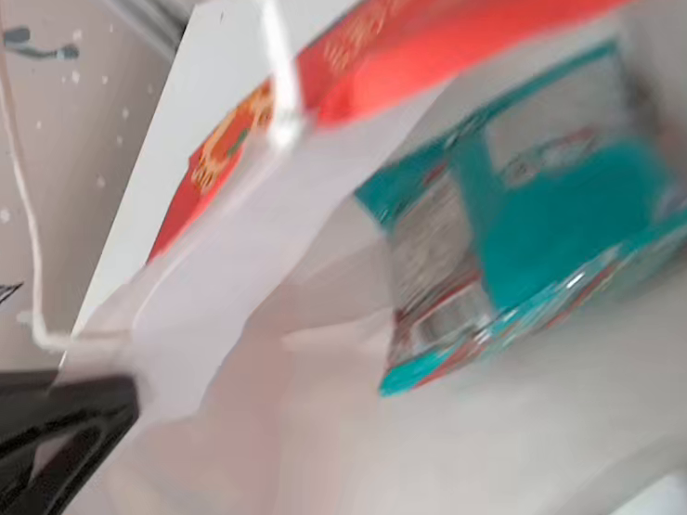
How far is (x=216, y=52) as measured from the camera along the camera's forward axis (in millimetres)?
608

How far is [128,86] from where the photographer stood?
2.245 feet

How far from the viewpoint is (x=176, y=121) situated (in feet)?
1.973

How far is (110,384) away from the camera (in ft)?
0.514

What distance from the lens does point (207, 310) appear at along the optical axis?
164 millimetres

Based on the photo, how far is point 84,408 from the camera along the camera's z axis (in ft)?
0.493

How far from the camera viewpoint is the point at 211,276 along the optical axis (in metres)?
0.156
